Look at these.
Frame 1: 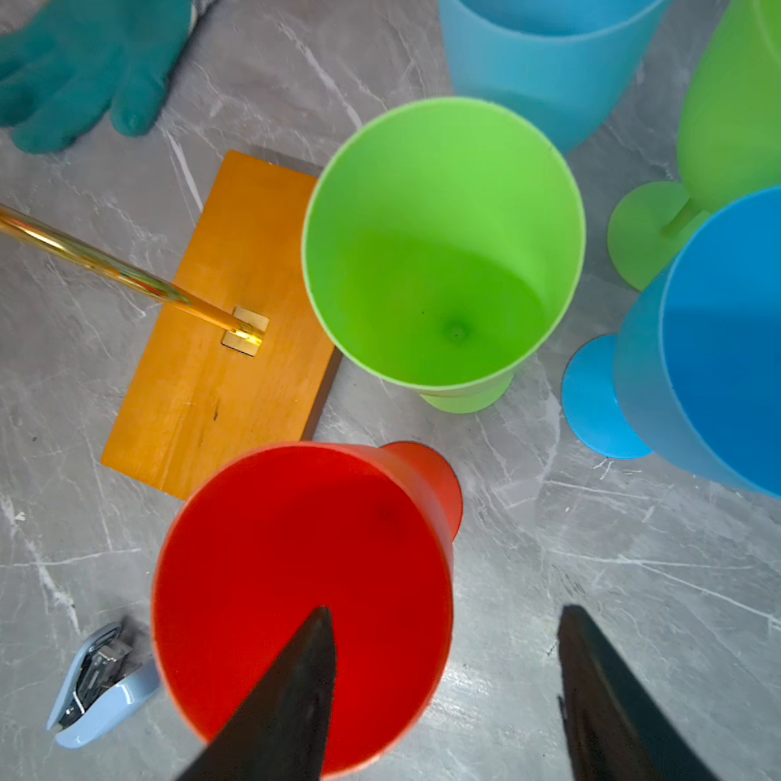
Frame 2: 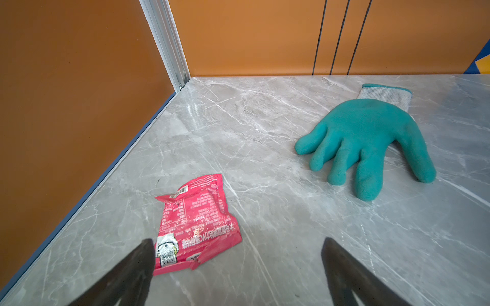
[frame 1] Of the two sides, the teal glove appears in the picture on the left.
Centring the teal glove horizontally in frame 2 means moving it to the left.
